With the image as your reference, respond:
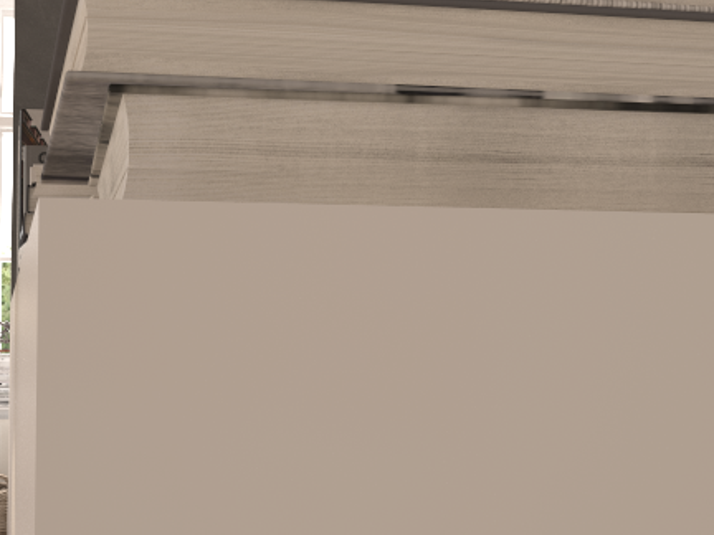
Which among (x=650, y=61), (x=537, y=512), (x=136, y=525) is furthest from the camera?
(x=650, y=61)

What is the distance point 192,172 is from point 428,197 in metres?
0.06

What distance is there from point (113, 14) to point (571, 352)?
0.13 m

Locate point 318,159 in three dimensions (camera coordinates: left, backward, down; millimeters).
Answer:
(9, -337, -25)

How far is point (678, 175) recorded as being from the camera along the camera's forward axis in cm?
35

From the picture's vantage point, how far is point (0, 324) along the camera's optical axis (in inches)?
255

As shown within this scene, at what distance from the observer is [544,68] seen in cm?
35

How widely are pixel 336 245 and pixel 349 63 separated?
1.9 inches

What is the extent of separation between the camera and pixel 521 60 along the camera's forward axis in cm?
35

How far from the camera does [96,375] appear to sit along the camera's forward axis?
301 mm

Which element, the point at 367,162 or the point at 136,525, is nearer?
the point at 136,525

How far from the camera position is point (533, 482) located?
0.32 meters

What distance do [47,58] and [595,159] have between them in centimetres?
207

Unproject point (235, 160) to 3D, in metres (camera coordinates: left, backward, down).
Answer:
(0.03, -0.33, -0.02)

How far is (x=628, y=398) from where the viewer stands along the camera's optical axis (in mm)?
329

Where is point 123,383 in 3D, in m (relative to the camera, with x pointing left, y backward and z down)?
(0.05, -0.30, 0.02)

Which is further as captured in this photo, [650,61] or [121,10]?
[650,61]

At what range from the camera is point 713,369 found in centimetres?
33

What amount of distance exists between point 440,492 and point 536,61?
4.1 inches

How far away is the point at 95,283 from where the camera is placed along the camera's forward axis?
30 cm

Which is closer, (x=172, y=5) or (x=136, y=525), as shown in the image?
(x=136, y=525)

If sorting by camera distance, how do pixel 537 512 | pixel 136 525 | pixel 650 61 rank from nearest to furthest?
pixel 136 525
pixel 537 512
pixel 650 61

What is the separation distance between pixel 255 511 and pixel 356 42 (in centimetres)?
11
